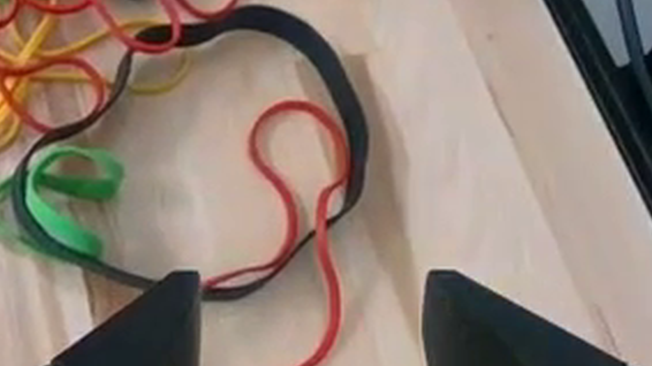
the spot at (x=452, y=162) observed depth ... 29.4 cm
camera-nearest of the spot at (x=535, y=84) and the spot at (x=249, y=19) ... the spot at (x=249, y=19)
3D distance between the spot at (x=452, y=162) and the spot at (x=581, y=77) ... 8.7 cm
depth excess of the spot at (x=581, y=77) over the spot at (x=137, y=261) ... 10.5 cm
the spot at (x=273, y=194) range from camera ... 26.1 cm
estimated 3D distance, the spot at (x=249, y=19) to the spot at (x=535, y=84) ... 12.8 cm
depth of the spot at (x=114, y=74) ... 25.9 cm
